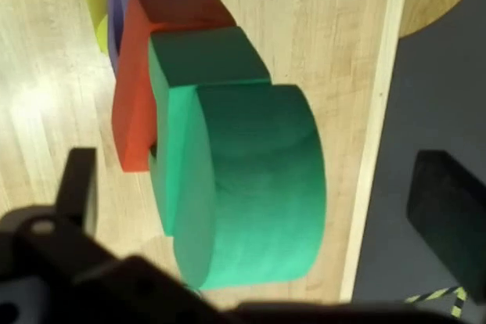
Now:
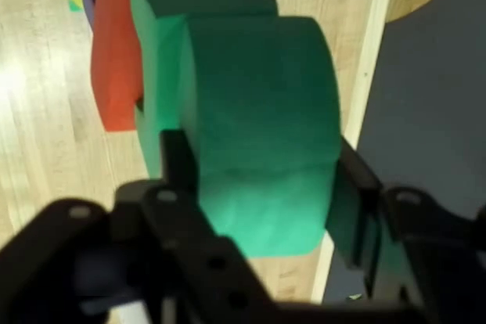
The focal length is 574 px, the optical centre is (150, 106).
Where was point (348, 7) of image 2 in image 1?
[361, 33]
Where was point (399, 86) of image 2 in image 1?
[420, 93]
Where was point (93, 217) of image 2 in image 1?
on the gripper
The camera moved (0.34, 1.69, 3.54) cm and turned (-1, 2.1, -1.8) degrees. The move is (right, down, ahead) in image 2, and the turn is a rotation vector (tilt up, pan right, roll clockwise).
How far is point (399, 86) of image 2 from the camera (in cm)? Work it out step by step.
Match in image 1: (420, 93)
Lens distortion: small
With the camera's turn undone = (420, 93) rotated by (1, -2.1, 1.8) degrees = (395, 91)
Shift in y = 91 - 86 = 5 px, too small to triangulate
Estimated depth ≈ 198.6 cm
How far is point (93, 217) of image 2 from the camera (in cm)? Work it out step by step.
Match in image 1: it moves with the camera, so can't triangulate
Estimated depth ≈ 11.6 cm
